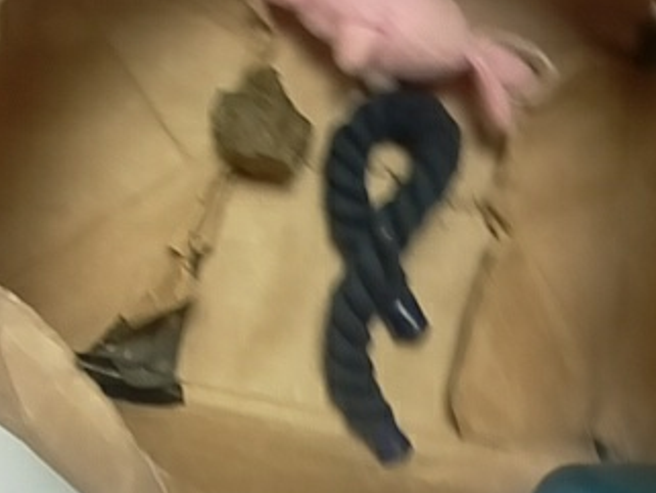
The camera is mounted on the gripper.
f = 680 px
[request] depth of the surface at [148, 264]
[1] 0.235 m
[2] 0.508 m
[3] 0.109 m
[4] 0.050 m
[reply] [1]
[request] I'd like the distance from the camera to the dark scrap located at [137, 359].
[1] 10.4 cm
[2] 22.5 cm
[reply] [2]
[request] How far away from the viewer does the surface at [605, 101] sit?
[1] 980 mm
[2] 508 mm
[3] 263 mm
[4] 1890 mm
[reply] [3]
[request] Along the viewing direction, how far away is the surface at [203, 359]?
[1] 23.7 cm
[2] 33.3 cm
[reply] [1]
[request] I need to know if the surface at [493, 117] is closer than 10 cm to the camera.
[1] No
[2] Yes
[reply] [1]
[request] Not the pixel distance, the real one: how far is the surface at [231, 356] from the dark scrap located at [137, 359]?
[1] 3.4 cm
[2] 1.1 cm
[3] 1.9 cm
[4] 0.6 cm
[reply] [1]
